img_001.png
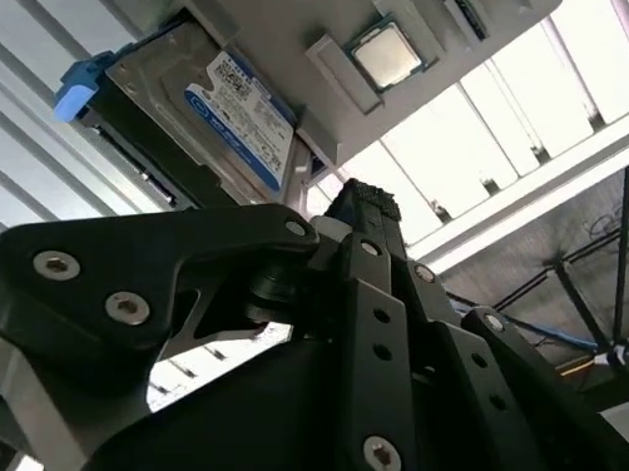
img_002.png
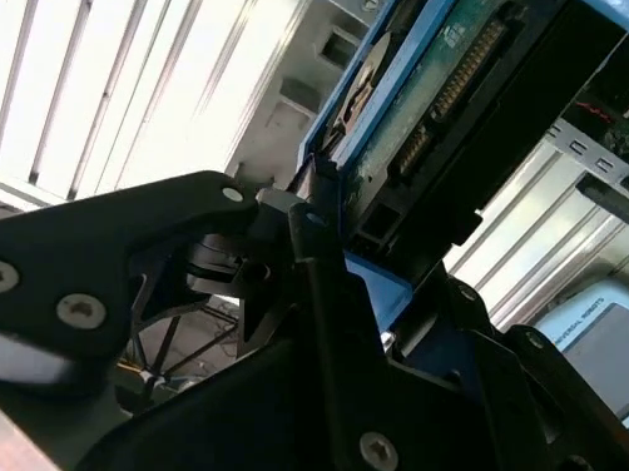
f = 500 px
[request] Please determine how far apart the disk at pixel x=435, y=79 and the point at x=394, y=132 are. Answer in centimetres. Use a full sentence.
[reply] distance from the disk at pixel x=435, y=79 to the point at x=394, y=132 is roughly 1.7 cm
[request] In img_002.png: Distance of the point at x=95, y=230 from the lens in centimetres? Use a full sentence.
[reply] The distance from the camera to the point at x=95, y=230 comes out to 8.3 cm.
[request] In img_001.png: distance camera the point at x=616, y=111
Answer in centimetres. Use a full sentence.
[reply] The point at x=616, y=111 sits 32.1 cm from the camera.
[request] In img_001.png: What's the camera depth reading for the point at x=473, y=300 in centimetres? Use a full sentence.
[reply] Relative to the camera, the point at x=473, y=300 sits at a depth of 144.8 cm.
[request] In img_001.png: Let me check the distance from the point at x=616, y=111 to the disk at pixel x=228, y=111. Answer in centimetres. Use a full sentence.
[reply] The actual distance between the point at x=616, y=111 and the disk at pixel x=228, y=111 is close to 25.7 cm.
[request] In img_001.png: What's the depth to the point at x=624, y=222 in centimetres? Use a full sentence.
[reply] The distance from the camera to the point at x=624, y=222 is 116.7 cm.
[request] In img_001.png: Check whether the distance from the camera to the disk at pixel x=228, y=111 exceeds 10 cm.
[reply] Yes.
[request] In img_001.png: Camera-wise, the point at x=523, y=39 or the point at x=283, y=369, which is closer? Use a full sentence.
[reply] Between the point at x=523, y=39 and the point at x=283, y=369, the one closer to the camera is the point at x=283, y=369.
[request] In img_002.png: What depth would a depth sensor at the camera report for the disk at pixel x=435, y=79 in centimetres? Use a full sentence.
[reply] The image puts the disk at pixel x=435, y=79 at a depth of 11.9 cm.
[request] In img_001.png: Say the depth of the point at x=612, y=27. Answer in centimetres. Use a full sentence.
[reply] Along the camera's viewing axis, the point at x=612, y=27 is 29.5 cm out.
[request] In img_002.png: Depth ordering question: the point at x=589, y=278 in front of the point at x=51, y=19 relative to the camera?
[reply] No.
